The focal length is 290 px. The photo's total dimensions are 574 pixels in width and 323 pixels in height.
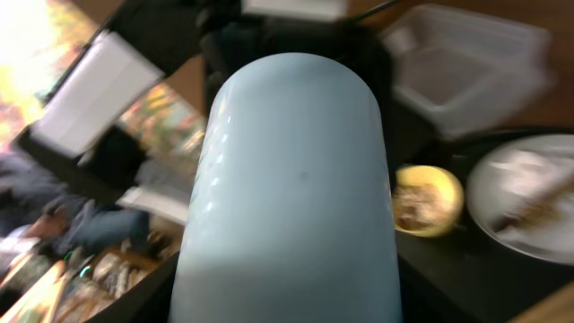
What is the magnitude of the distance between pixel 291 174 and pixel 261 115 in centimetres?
2.1

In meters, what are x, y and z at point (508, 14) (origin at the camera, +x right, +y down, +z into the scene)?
(0.483, -0.315, 0.622)

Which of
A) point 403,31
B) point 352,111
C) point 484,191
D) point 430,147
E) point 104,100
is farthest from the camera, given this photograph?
point 403,31

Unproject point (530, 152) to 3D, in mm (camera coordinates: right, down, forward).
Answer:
(371, -12, 434)

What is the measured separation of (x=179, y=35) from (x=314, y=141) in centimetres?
18.4

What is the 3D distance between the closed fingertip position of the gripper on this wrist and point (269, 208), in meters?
0.035

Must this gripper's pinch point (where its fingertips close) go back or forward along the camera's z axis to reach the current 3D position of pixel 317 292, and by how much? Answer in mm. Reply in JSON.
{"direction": "back", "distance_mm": 32}

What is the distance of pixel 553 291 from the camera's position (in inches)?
13.58

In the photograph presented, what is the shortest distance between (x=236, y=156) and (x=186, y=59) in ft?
0.595

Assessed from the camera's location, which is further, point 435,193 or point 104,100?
point 435,193

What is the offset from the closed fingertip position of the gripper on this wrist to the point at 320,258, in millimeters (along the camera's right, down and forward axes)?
(8, -13, -30)

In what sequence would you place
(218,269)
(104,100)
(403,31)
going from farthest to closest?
(403,31) > (104,100) > (218,269)

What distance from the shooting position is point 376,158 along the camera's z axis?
0.088m

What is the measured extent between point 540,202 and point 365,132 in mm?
427

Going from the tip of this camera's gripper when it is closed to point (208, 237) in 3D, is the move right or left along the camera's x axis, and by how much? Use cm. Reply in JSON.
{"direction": "left", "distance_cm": 1.8}

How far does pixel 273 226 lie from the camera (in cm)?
6.8

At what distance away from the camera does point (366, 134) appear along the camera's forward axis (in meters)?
0.088

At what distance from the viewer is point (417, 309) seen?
3.08 inches

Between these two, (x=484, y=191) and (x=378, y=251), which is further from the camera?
(x=484, y=191)

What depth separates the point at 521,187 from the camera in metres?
0.414

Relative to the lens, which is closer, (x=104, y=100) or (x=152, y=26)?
(x=152, y=26)

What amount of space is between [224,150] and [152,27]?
181 millimetres

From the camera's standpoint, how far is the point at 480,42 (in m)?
0.560

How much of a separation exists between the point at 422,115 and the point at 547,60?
0.740 feet

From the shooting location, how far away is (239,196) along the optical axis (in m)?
0.073

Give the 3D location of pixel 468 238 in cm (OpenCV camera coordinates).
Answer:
(27.5, 11.6, 43.1)

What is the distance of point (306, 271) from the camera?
0.064 meters
